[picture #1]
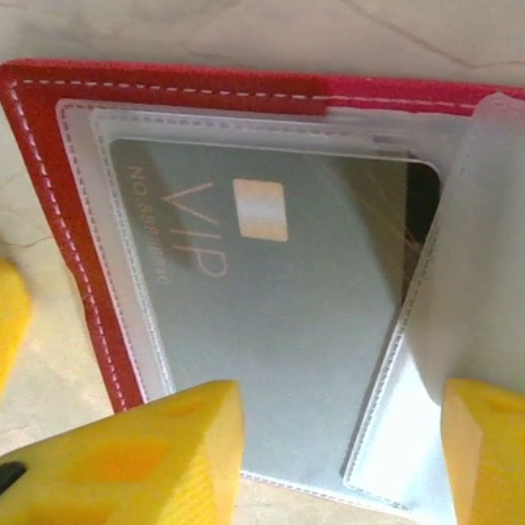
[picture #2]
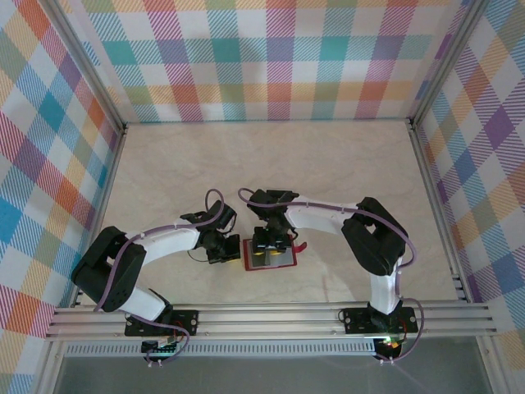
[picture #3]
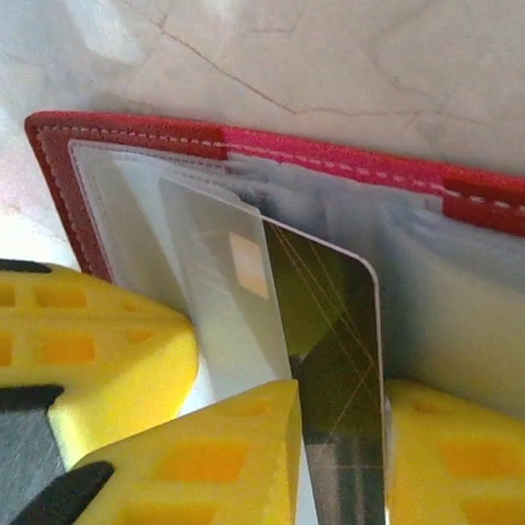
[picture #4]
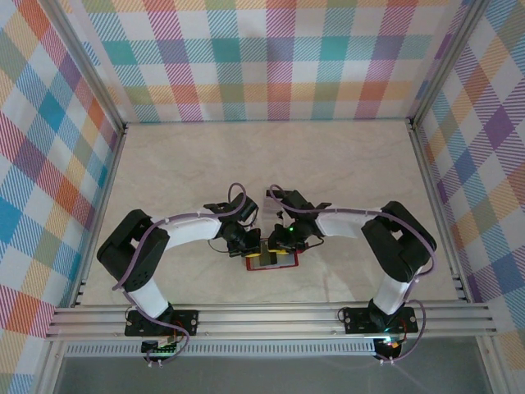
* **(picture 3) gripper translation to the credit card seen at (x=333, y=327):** Left by 0.0 inches; up by 0.8 inches; back by 0.1 inches.
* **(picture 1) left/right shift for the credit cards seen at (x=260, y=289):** Left by 0.6 inches.
